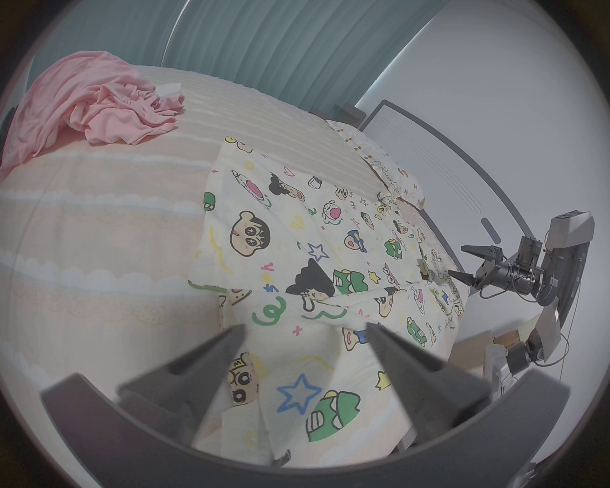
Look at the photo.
Find the real distance, not the image one, between the spot at 208,135 and the spot at 390,198.
Answer: Around 0.454 m.
At what distance from the camera does the spot at 416,266 appear?
Answer: Close to 0.335 m.
What distance separates the spot at 303,168 from the camera?
Answer: Estimated at 0.313 m.
I need the actual distance from the spot at 402,114 to the spot at 369,227, not the on-screen one.
Answer: The distance is about 1.291 m.
how far between the spot at 416,266 and the spot at 174,132
Answer: They're about 0.539 m apart.
